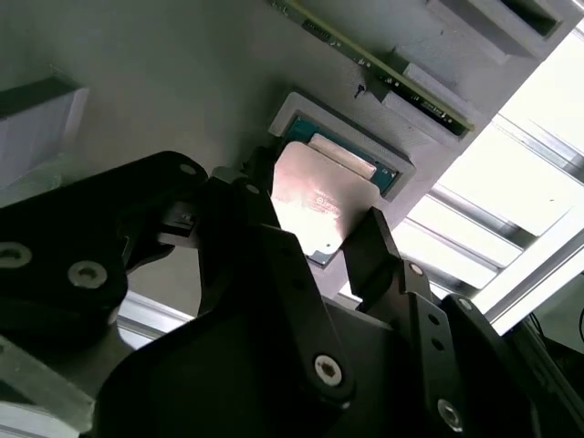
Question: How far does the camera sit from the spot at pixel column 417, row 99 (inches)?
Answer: About 4.7 inches from the camera.

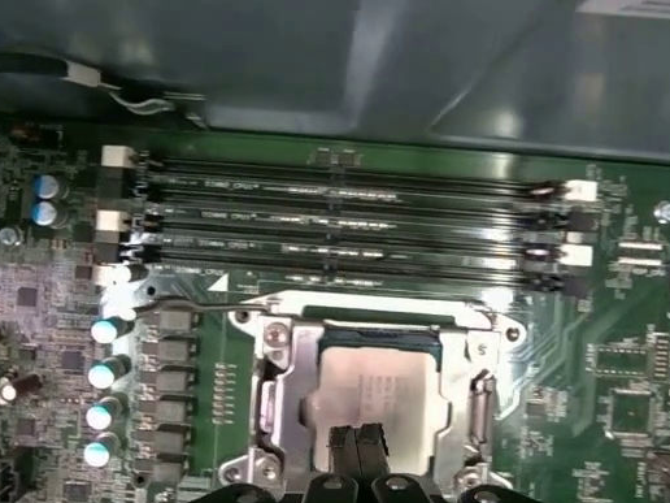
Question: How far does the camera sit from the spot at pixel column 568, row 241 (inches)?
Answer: About 6.6 inches from the camera.

